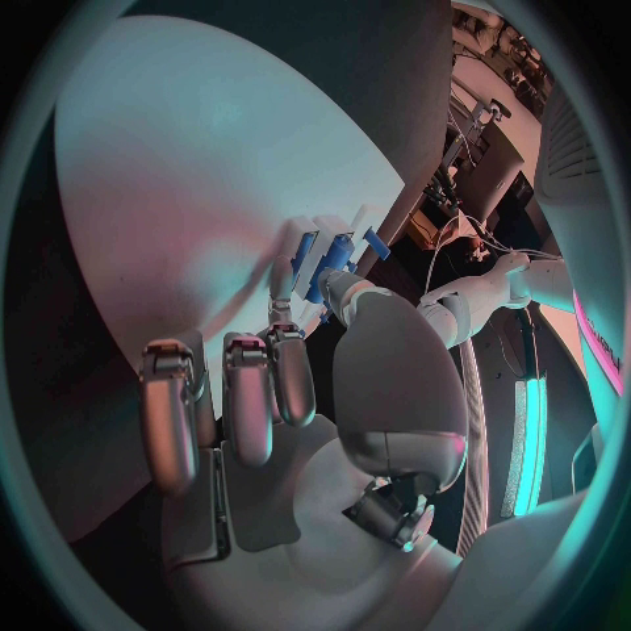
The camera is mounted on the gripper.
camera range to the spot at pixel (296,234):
4.3 inches
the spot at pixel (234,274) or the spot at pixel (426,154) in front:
the spot at pixel (234,274)
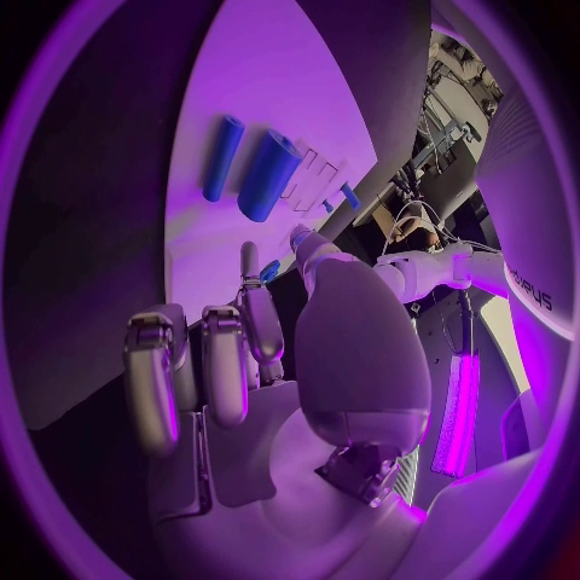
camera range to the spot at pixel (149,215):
3.6 inches
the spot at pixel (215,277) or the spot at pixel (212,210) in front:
the spot at pixel (212,210)
